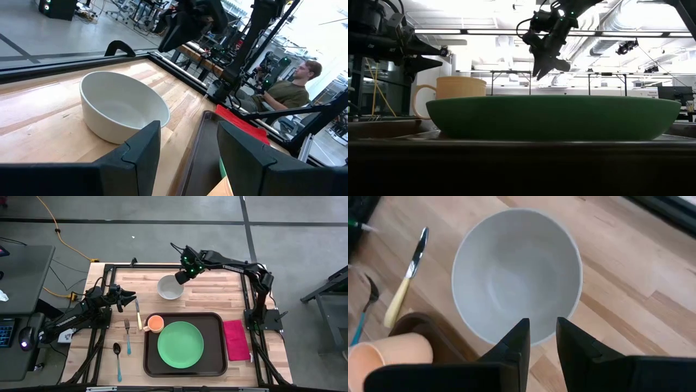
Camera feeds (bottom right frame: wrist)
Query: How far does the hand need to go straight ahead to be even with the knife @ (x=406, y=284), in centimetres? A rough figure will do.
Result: approx. 24 centimetres
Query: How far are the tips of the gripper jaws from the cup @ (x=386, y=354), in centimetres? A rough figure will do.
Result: approx. 26 centimetres
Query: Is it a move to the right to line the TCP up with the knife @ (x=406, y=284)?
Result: no
